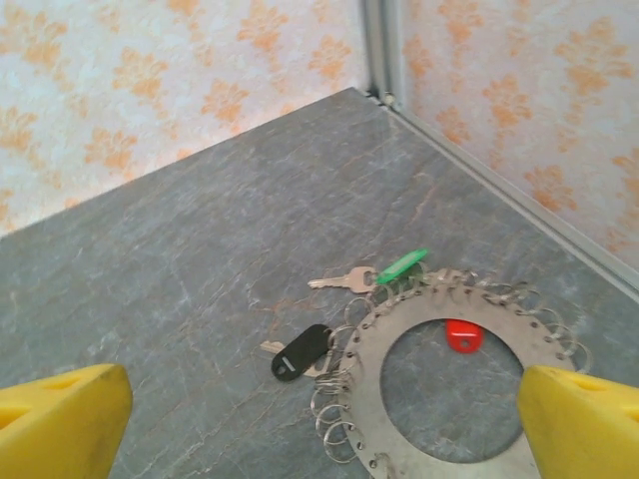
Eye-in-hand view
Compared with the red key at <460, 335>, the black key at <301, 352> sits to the left in the photo.
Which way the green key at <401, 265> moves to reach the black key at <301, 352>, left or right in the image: left.
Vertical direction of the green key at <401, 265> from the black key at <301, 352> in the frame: up
